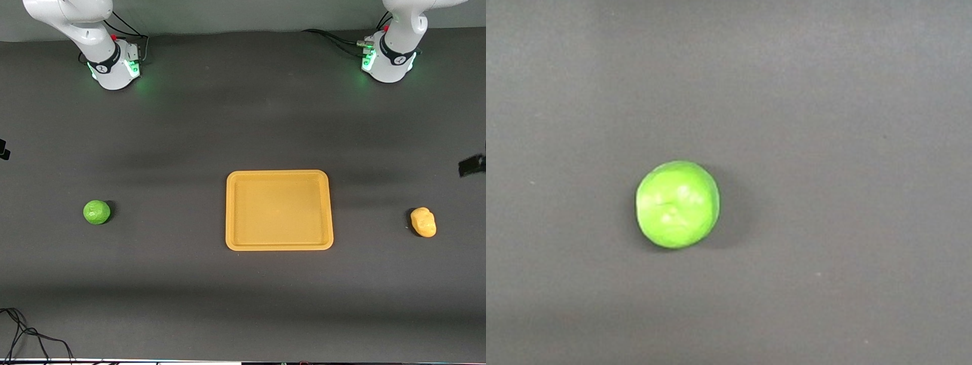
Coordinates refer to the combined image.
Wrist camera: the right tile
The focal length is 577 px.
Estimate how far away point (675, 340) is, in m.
0.588
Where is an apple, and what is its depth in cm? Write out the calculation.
Position in the image: (678, 202)
Edges: (634, 205), (720, 205)
Size in pixels = 720 - 634 = 86 px
Actual size: about 7.4 cm
Distance = focal length * actual size / size in pixels = 577 * 7.4 / 86 = 49.6 cm
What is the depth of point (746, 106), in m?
0.537
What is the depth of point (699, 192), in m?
0.495
